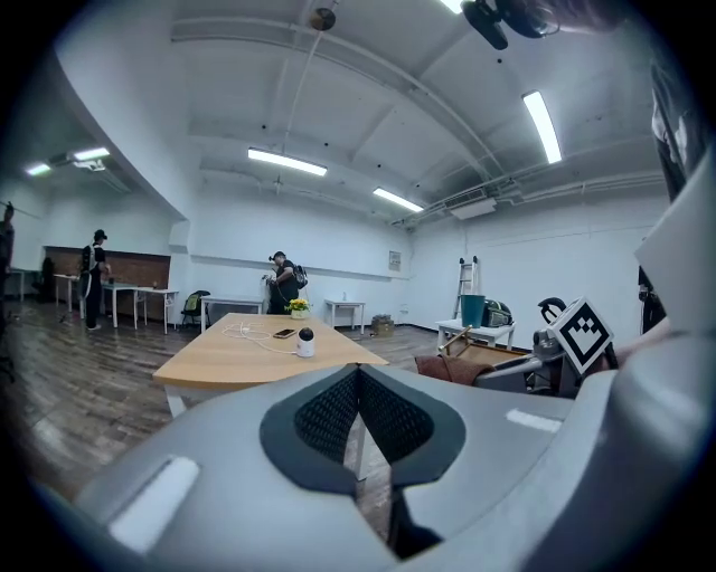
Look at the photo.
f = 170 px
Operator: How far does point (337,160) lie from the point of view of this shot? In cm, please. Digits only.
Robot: 259.0
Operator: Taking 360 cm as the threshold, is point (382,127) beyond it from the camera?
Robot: no
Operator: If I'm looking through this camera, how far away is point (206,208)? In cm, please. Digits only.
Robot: 258.6
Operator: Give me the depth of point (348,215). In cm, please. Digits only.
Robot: 414.0
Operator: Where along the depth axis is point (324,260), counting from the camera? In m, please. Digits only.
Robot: 3.860
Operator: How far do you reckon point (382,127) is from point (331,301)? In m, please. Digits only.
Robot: 3.362
